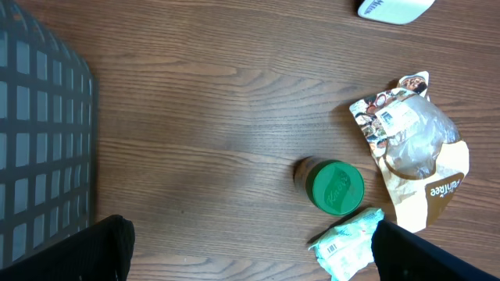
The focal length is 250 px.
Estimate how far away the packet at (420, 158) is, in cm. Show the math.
Physical size ≈ 18.7 cm
Endpoints: (392, 89), (442, 210)
Size in the image = sqrt((442 - 392)^2 + (210 - 89)^2) = 131 px
Distance = focal length * physical size / size in the image = 250 * 18.7 / 131 = 35.7 cm
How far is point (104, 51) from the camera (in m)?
0.354
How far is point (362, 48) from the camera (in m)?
0.388
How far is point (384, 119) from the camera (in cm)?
34.0
